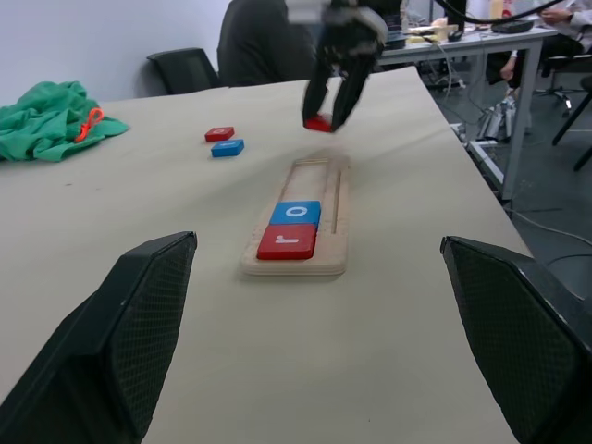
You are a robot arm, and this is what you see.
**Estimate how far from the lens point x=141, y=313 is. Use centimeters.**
6.6

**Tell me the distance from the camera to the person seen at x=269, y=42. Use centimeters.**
92.7

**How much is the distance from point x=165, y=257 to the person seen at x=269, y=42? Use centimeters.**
97.2

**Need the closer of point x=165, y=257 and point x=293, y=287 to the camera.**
point x=165, y=257

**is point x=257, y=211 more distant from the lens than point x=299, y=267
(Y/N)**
Y

